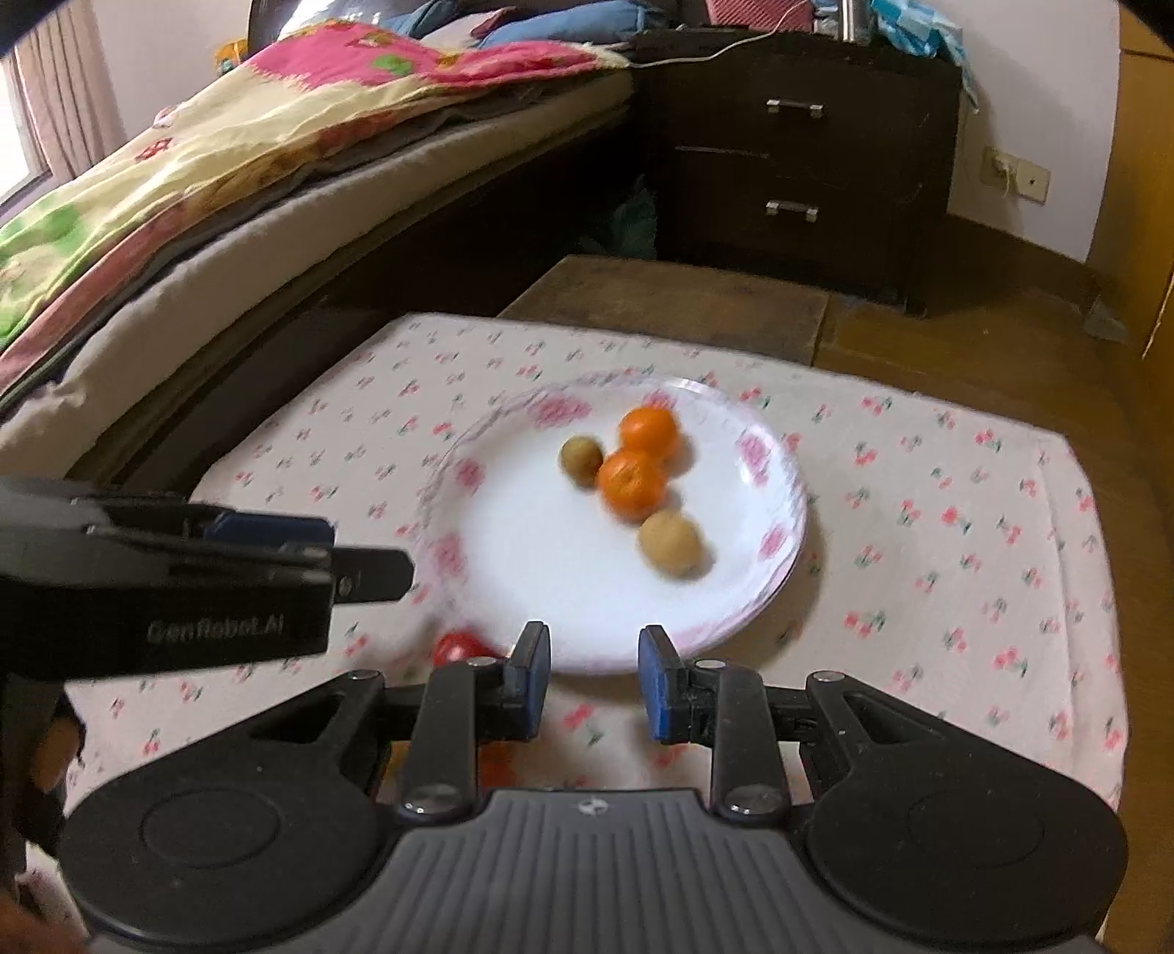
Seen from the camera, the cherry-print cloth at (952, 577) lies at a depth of 23.3 cm.
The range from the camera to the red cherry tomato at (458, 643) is 22.1 cm.
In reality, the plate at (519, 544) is 18.1 cm wide.
